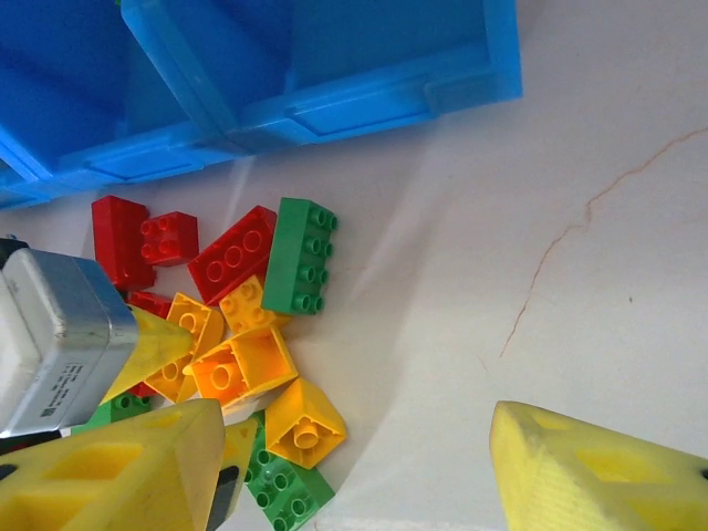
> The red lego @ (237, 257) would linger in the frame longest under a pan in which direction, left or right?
left
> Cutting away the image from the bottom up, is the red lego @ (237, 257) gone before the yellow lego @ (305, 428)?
no
